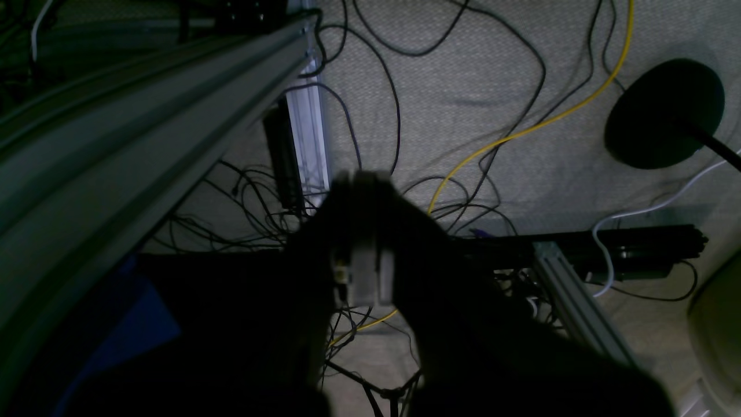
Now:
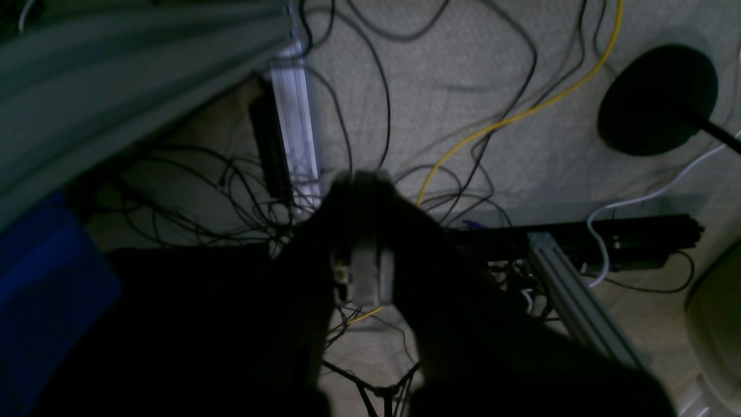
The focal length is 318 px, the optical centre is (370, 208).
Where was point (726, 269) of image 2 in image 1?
[729, 277]
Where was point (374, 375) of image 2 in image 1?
[379, 377]
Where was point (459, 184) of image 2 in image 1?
[467, 194]
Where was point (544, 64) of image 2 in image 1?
[553, 79]
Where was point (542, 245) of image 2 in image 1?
[547, 254]
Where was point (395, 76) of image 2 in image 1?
[405, 91]
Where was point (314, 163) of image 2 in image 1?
[325, 175]
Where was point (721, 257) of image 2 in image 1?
[724, 265]
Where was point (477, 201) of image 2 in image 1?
[484, 211]
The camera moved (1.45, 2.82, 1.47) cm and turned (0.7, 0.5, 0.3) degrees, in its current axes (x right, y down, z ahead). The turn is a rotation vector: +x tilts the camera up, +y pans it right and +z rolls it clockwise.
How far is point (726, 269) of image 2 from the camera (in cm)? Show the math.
Match in image 1: (729, 277)
Lens distortion: too large to triangulate
Estimated depth ≈ 81.3 cm
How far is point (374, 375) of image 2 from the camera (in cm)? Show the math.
Match in image 1: (379, 377)
Lens distortion: small
Corrected for the turn = (379, 377) rotated by (-0.7, -0.5, -0.3) degrees = (377, 382)
Shift in y = 382 - 375 = 7 px, too small to triangulate
Estimated depth ≈ 111.9 cm
